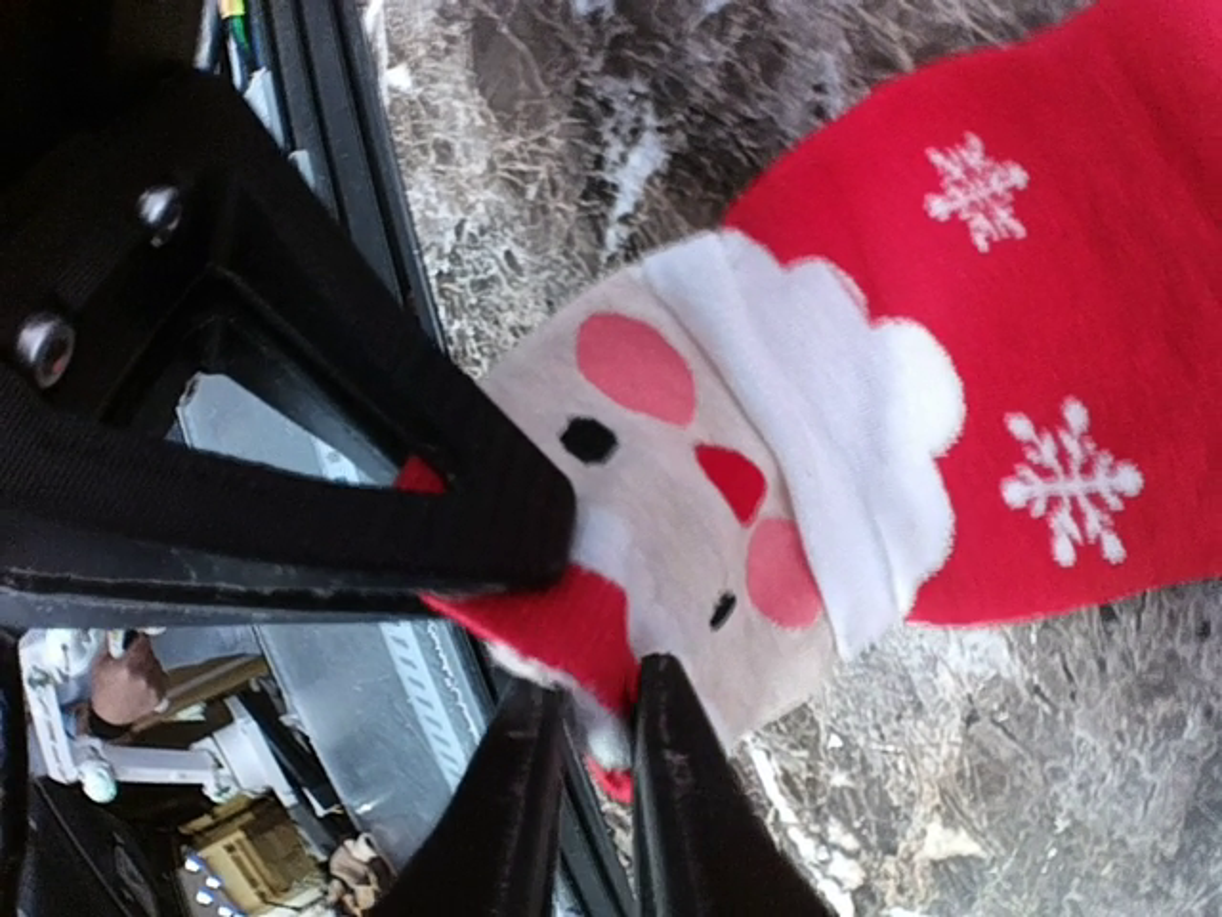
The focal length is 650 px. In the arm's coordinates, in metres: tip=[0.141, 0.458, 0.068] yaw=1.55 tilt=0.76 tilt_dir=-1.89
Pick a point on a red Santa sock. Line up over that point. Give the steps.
Red Santa sock: pixel (919, 392)
Spot straight below the gripper: (600, 693)
Gap right in the image ≈ 0.019 m
Gap up in the image ≈ 0.034 m
Image right, in the arm's axes = (cos(yaw), sin(yaw)) = (cos(1.55), sin(1.55)) = (0.021, 1.000)
Image up, in the arm's axes = (-sin(yaw), cos(yaw)) = (-1.000, 0.021)
Move = gap right × image right + gap up × image up = 0.019 × (0.021, 1.000) + 0.034 × (-1.000, 0.021) = (-0.034, 0.020) m
Target = tip + move = (0.141, 0.458) + (-0.034, 0.020) = (0.107, 0.478) m
Length of the move = √((-0.034)² + 0.020²) = 0.039 m
Lined up already (within 0.02 m)? 0.039 ≥ 0.02, so no
